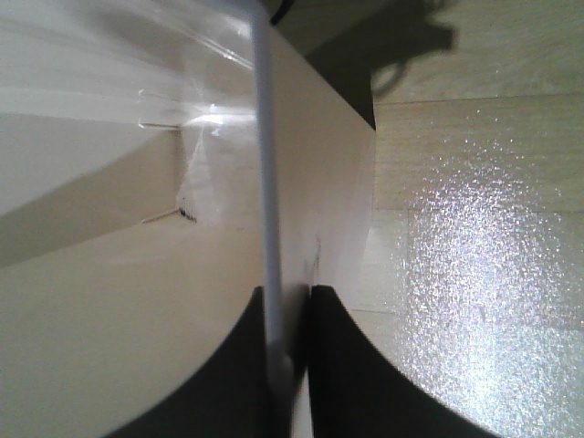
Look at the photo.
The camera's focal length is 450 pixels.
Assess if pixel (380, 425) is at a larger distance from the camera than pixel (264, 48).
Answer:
no
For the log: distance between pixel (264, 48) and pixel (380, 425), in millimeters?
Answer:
around 68 mm
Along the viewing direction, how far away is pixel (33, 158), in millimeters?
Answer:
around 383 mm
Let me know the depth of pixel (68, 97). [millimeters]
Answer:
around 334 mm
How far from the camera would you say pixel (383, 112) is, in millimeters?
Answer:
around 578 mm
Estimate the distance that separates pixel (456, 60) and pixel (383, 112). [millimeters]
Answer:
around 104 mm
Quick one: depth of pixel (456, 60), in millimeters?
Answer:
around 551 mm
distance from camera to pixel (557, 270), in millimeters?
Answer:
around 514 mm
